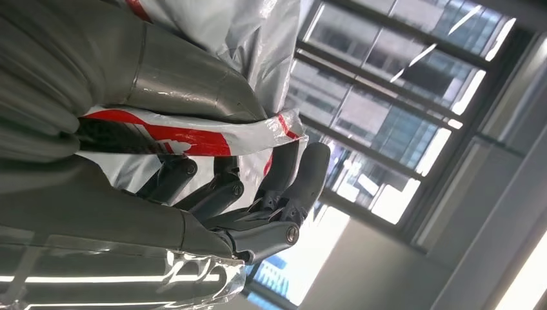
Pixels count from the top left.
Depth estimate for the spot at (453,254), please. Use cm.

237.7

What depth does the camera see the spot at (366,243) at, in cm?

261.7

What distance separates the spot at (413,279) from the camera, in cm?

247.0

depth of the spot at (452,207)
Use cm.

244.2

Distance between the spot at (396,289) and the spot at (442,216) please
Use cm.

78.3

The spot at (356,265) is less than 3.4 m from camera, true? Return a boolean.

true

